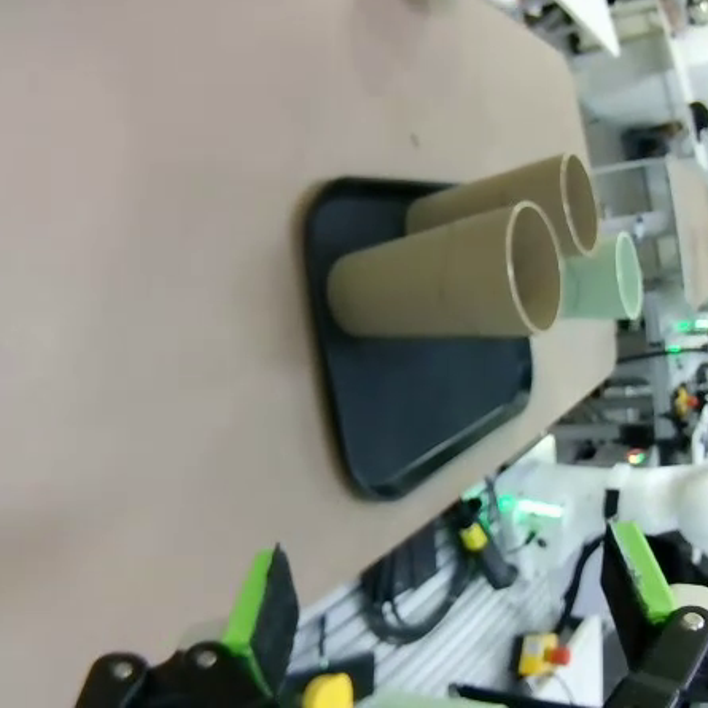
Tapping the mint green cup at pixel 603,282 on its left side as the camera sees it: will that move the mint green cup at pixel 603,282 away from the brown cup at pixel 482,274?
yes

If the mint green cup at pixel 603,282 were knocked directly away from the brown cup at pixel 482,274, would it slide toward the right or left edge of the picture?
right

